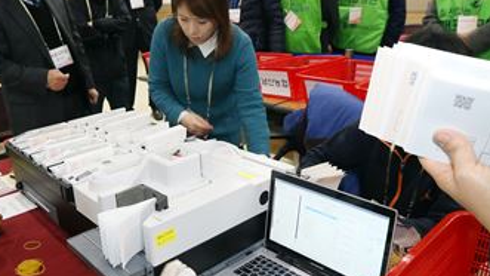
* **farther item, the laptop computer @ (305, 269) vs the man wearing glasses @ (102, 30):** The man wearing glasses
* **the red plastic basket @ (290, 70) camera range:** 250.9 cm
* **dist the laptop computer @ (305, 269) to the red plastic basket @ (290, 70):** 161.9 cm
